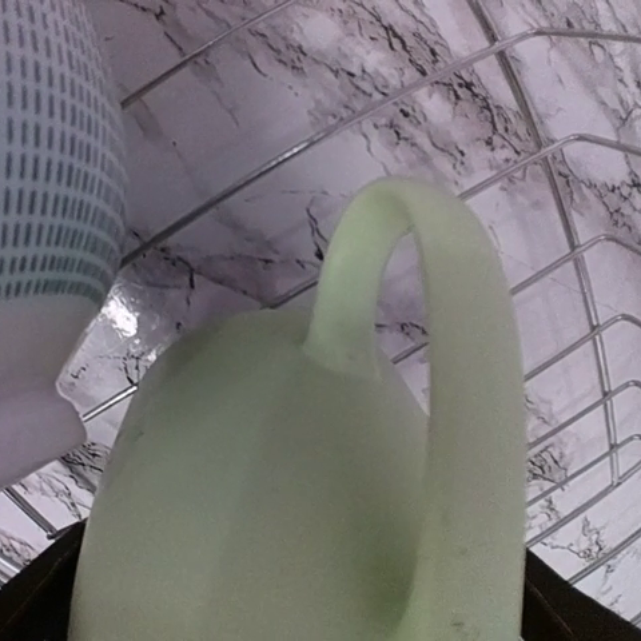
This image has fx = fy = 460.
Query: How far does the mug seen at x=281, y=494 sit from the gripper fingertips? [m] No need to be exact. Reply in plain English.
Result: Measured at the fingertips, my distance to the mug seen at x=281, y=494 is 0.04 m.
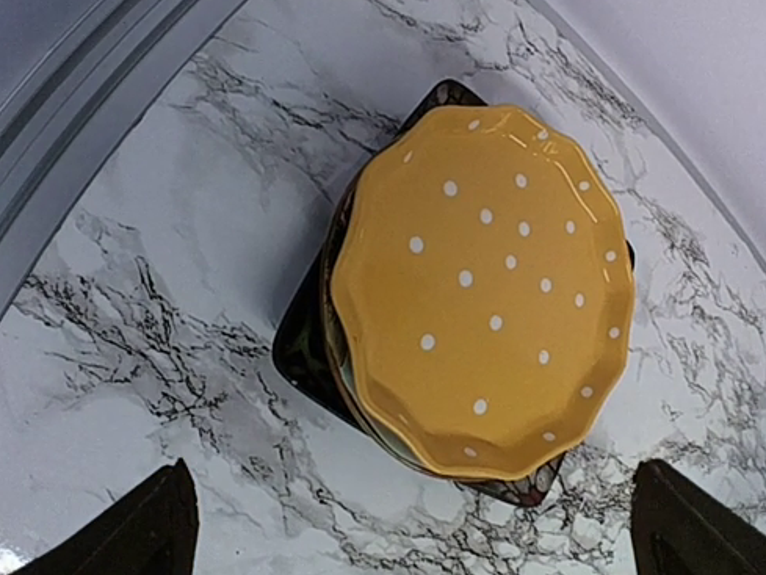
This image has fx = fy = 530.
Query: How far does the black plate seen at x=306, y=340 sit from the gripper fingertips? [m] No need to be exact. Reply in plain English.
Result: Measured at the fingertips, my distance to the black plate seen at x=306, y=340 is 0.15 m.
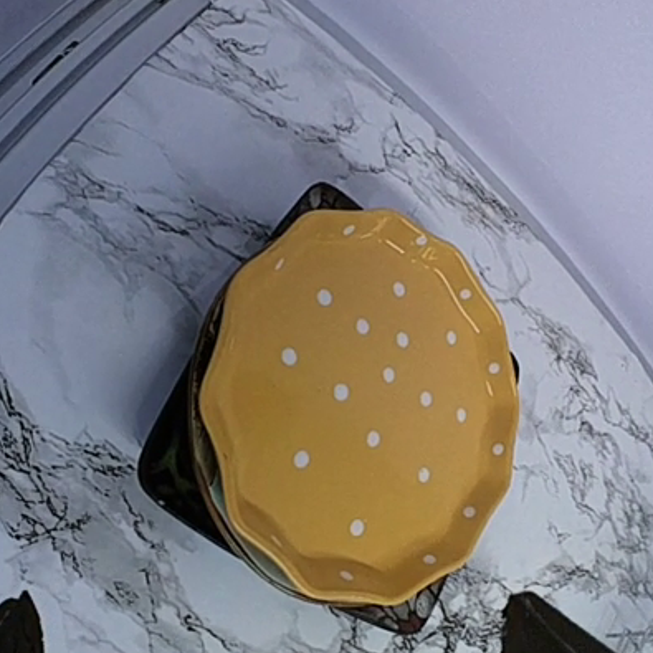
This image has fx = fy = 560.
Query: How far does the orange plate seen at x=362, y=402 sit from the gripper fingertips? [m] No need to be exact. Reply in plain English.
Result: Measured at the fingertips, my distance to the orange plate seen at x=362, y=402 is 0.18 m.
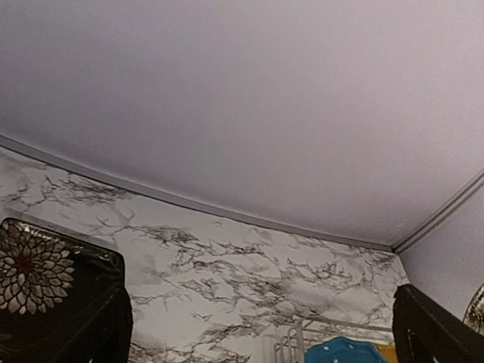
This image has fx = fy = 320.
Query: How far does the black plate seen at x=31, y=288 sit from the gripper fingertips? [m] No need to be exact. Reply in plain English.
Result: Measured at the fingertips, my distance to the black plate seen at x=31, y=288 is 0.39 m.
